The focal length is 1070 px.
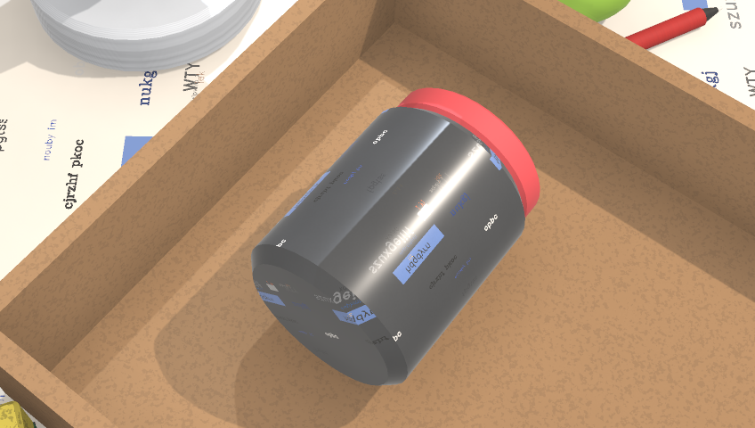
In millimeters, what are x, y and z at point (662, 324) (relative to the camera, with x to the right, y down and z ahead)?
(139, 53, 518)

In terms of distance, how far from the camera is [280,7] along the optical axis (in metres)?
0.620

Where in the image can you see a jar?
(397, 235)

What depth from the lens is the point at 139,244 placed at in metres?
0.505

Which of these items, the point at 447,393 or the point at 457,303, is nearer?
the point at 457,303

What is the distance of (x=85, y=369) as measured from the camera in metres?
0.502

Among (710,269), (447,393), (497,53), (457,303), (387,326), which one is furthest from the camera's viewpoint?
(497,53)

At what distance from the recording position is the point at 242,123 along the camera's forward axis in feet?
1.721

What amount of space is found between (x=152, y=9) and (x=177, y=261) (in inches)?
5.55

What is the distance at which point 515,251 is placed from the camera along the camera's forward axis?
537 mm

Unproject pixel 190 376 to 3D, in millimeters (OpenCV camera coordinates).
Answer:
(-88, 76, 501)

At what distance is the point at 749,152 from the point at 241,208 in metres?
0.250

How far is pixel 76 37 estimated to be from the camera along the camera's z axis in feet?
1.886

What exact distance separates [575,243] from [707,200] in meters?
0.072

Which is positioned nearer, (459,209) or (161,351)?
(459,209)

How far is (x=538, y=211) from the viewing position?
21.63 inches

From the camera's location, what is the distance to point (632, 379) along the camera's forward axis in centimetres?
50.4

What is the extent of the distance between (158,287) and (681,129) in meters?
0.268
